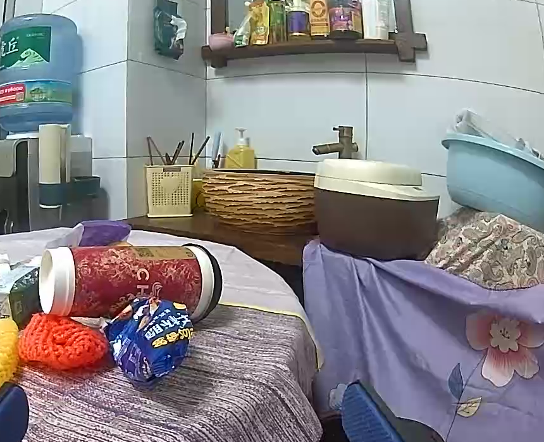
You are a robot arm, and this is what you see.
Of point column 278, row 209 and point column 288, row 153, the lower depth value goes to point column 278, row 209.
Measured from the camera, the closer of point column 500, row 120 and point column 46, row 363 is point column 46, row 363.
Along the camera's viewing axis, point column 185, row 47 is 1.26 m out.
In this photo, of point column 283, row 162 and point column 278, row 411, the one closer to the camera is point column 278, row 411.
